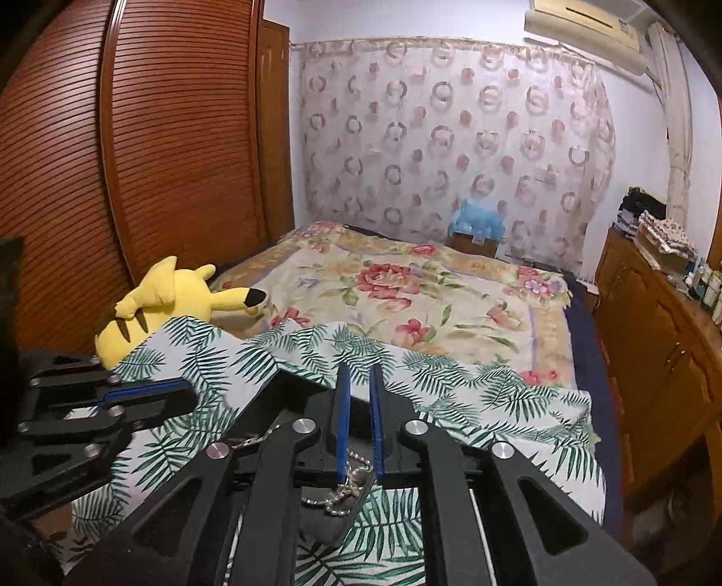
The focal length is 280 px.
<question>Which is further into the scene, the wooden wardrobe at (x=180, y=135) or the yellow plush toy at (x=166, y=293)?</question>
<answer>Probably the wooden wardrobe.</answer>
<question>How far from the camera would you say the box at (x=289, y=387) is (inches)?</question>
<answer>It's about 10.6 in away.</answer>
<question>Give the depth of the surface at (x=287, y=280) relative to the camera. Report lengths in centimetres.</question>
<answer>The surface at (x=287, y=280) sits about 102.5 cm away.</answer>
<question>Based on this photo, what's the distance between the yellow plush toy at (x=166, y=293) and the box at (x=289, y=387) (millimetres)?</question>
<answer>It comes to 535 mm.</answer>
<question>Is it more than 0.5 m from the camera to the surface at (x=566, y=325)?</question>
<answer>yes</answer>
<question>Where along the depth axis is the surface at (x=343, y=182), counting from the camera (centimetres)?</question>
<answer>Roughly 200.5 cm.</answer>
